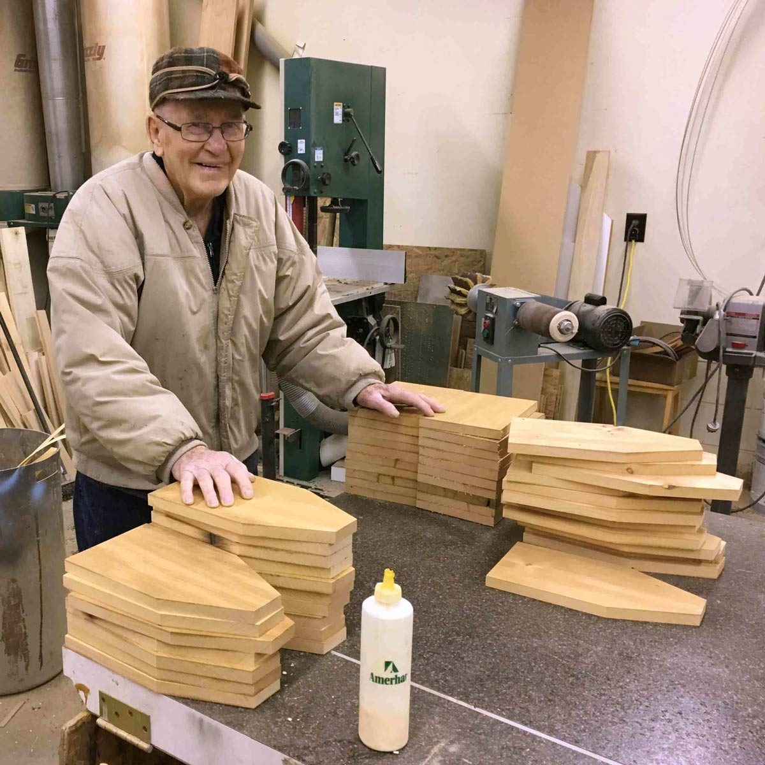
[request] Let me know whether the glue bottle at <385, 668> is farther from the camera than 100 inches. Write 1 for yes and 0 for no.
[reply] 0
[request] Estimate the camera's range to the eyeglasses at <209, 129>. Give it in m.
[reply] 1.946 meters
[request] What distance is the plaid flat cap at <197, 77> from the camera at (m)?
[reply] 1.892 meters
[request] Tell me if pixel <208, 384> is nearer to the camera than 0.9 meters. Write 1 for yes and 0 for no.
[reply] 0
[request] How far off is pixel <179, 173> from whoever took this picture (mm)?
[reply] 1969 millimeters
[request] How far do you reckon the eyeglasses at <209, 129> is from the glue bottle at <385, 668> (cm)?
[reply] 101.8 centimeters
